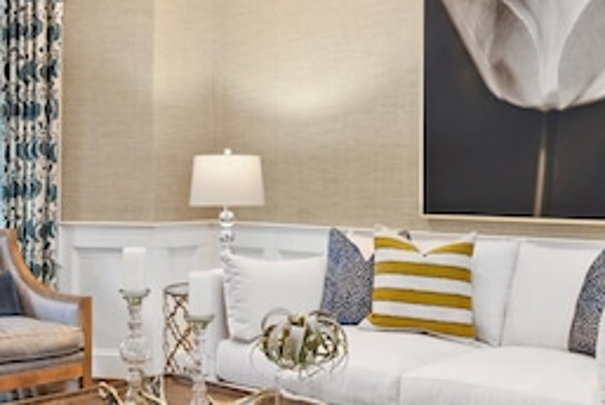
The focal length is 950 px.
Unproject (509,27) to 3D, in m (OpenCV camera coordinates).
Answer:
(0.95, -0.80, 4.34)

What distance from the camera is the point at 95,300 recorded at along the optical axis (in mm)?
5597

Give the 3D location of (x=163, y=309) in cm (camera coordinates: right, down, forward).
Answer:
(-79, 61, 533)

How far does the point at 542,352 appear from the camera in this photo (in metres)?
3.69

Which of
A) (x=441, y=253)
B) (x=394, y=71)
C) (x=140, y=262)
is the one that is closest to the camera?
(x=140, y=262)

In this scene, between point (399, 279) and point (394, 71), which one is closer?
point (399, 279)

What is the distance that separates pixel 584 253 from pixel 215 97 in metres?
2.66

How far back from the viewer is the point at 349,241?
14.5 ft

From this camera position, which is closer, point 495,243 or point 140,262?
point 140,262

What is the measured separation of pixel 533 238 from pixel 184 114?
226 cm

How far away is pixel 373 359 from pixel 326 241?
1.54 metres

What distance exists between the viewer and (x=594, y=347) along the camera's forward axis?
11.6ft

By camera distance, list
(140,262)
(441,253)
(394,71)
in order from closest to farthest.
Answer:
1. (140,262)
2. (441,253)
3. (394,71)

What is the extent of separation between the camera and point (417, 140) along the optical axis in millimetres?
4723

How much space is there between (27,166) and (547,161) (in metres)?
2.97

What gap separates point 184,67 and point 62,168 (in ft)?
3.12

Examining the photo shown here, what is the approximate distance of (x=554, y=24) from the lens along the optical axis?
4.19 meters

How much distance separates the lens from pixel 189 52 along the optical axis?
5.59m

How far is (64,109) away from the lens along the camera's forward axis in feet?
18.4

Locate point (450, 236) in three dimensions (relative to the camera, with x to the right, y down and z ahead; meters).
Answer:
(0.71, 0.16, 4.52)

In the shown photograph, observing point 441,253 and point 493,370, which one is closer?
point 493,370

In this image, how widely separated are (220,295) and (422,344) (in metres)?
0.95

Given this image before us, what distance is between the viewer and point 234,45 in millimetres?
5605
